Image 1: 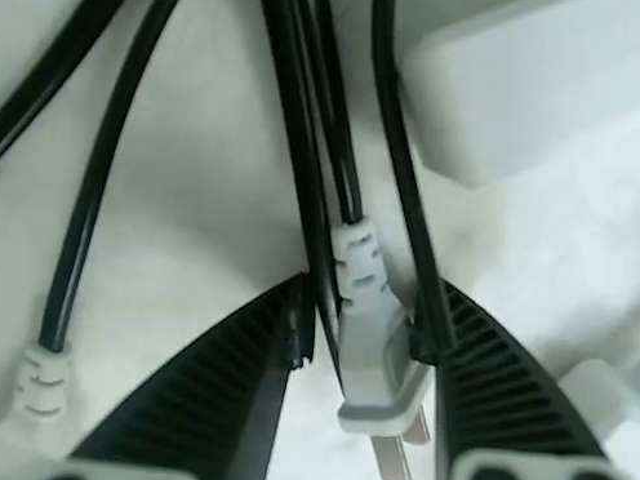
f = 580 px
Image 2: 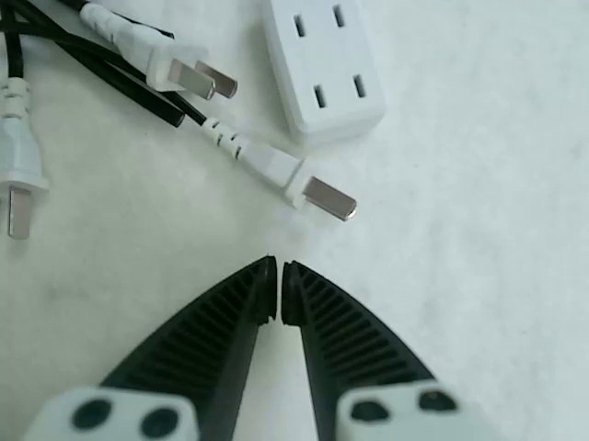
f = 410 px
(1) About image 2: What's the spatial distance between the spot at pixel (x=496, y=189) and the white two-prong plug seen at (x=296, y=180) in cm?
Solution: About 6.9 cm.
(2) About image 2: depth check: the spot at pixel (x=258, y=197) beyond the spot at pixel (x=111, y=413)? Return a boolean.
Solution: True
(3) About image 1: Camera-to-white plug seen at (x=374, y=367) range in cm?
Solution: It's roughly 10.4 cm from the lens.
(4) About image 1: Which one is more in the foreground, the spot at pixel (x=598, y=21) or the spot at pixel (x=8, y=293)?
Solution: The spot at pixel (x=598, y=21) is closer to the camera.
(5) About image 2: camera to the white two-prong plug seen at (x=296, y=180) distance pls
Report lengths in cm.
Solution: 13.6 cm or so.
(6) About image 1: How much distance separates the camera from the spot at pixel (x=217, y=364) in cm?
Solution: Depth: 10.2 cm.
